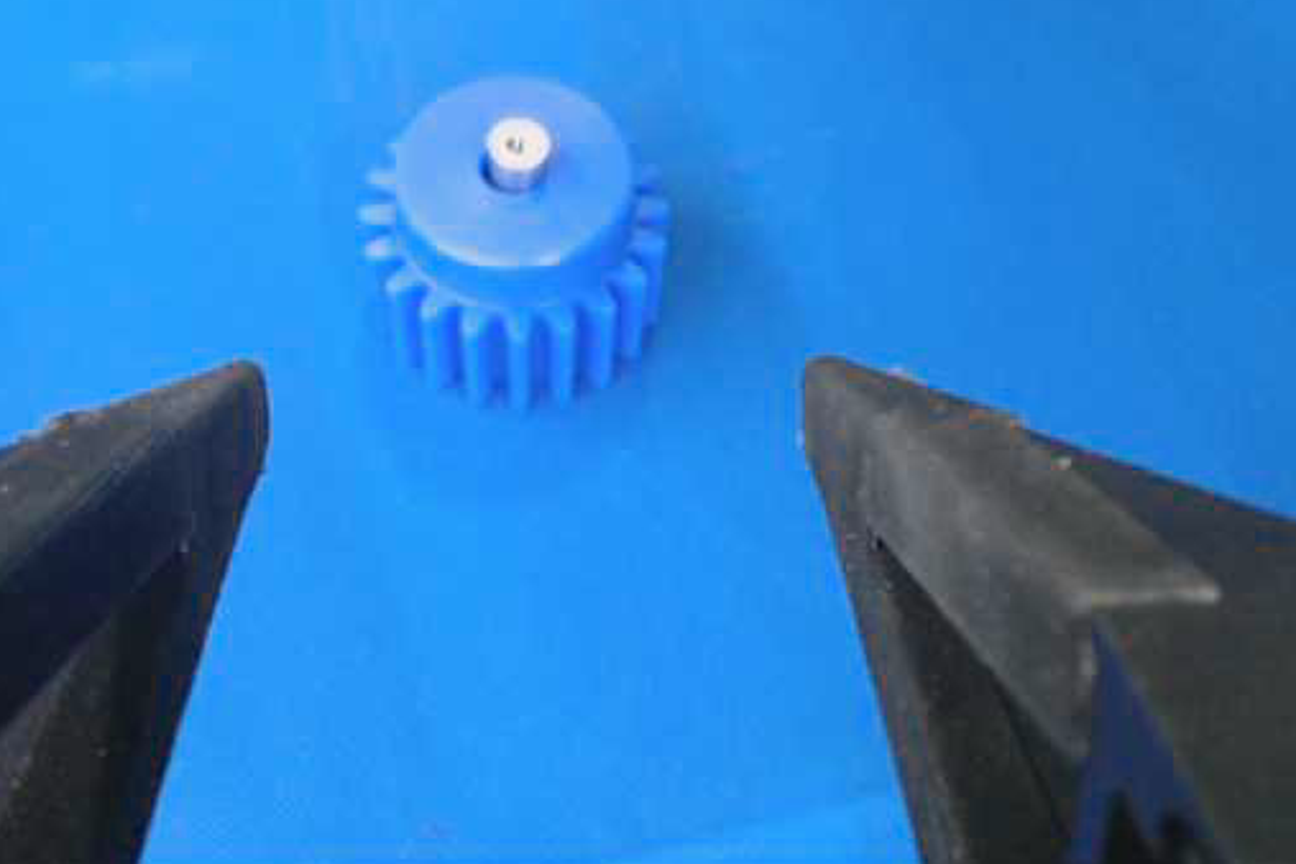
The estimated width of the small gear near (517, 244) is 6 cm.
The small gear near (517, 244) appears at a camera distance of 32 cm.
